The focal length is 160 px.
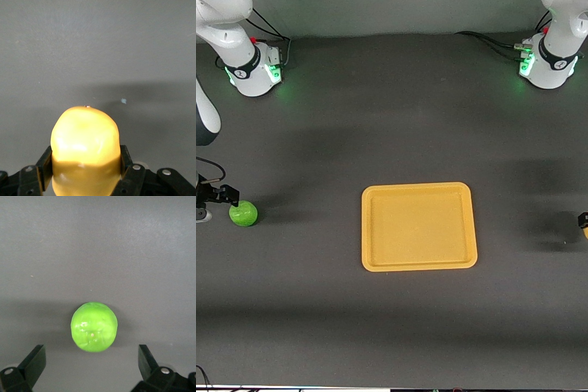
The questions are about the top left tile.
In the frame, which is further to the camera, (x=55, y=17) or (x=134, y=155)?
(x=134, y=155)

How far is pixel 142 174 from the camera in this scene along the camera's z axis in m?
0.10

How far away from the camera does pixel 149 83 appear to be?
0.729ft

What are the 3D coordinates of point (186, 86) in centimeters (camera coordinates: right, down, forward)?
(12.5, -1.6, 22.2)

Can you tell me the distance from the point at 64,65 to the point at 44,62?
28 mm

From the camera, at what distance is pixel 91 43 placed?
0.701ft

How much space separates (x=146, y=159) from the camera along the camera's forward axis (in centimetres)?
24.7

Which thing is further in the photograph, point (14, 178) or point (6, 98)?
point (6, 98)

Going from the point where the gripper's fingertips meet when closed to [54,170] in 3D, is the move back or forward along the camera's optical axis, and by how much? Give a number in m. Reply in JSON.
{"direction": "back", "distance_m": 0.029}

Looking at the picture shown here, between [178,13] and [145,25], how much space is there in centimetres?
4.4

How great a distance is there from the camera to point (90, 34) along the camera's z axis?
21.1 cm

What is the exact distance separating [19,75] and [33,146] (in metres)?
0.11

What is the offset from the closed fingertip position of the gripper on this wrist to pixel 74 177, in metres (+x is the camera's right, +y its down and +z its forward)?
(-0.009, 0.000, -0.037)

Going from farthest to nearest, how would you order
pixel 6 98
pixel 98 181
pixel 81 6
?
pixel 6 98
pixel 81 6
pixel 98 181

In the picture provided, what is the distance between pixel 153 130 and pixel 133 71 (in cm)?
9.4

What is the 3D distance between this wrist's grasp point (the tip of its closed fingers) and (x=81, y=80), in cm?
10.9

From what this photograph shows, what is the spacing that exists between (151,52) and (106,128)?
0.14 metres

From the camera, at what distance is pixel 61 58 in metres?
0.22

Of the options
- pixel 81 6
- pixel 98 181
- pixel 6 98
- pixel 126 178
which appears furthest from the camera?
pixel 6 98

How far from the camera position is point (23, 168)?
0.11 metres

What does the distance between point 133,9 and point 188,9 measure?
0.07m

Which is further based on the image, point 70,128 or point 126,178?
point 70,128

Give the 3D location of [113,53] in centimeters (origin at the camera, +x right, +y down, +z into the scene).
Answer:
(2.1, -6.1, 21.5)

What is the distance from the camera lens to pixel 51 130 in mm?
242

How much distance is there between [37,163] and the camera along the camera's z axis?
12.4 cm

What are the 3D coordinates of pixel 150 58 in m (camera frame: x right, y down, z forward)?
(0.072, -0.053, 0.215)

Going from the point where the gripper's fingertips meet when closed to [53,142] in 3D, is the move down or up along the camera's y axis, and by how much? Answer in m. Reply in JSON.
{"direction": "up", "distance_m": 0.026}
